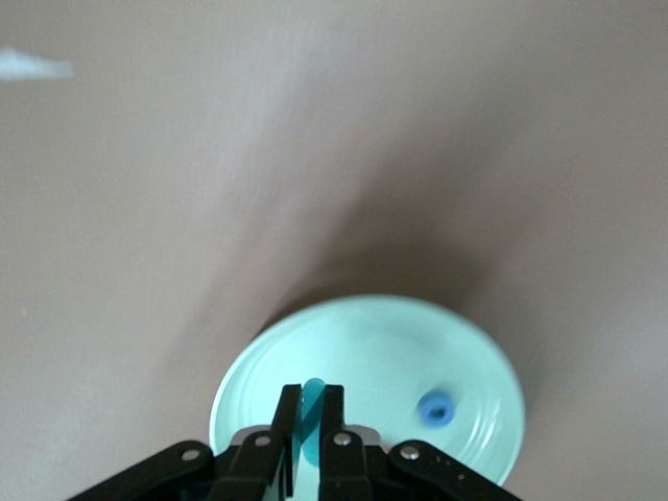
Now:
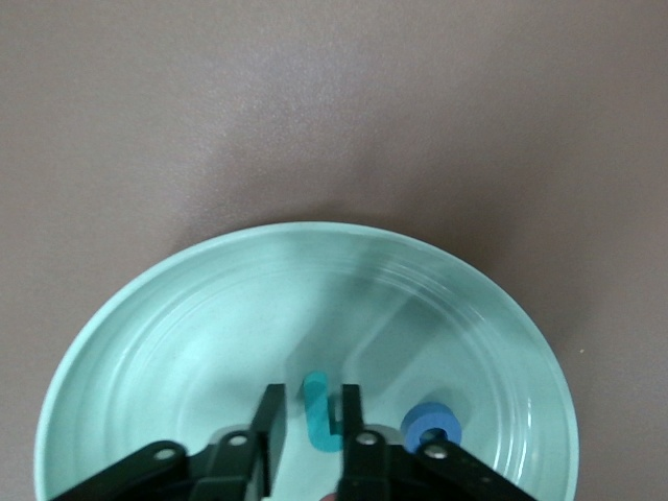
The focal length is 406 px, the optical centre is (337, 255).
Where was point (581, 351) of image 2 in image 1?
[534, 360]
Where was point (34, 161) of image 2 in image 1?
[198, 249]
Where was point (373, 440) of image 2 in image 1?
on the gripper
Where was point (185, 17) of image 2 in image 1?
[293, 165]
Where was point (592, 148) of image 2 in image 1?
[545, 240]
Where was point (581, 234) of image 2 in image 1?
[537, 290]
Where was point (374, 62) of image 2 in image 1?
[409, 190]
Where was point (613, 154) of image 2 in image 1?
[559, 243]
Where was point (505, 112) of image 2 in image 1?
[491, 218]
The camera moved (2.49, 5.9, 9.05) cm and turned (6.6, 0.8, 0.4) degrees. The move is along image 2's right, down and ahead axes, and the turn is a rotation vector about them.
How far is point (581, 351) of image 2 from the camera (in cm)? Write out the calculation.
In image 1: (534, 360)
Lens distortion: small
Corrected for the turn = (534, 360) rotated by (-6.6, -0.8, -0.4) degrees = (535, 409)
Parallax in y = 409 - 351 = 58 px
Pixels from centre = 409 - 255 = 154 px
Depth = (focal length × move down - pixels from centre × move ahead) / parallax = (406 × 5.9 - 154 × 9.05) / 58 = (2395.4 - 1393.7) / 58 = 1001.7 / 58 = 17.3 cm
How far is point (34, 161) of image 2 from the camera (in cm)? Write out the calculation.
In image 1: (198, 249)
Lens distortion: small
Corrected for the turn = (198, 249) rotated by (-6.6, -0.8, -0.4) degrees = (191, 297)
Parallax in x = 191 - 34 = 157 px
Pixels from centre = 191 - 337 = -146 px
Depth = (focal length × move right - pixels from centre × move ahead) / parallax = (406 × 2.49 - (-146) × 9.05) / 157 = (1010.94 - (-1321.3)) / 157 = 2332.24 / 157 = 14.9 cm
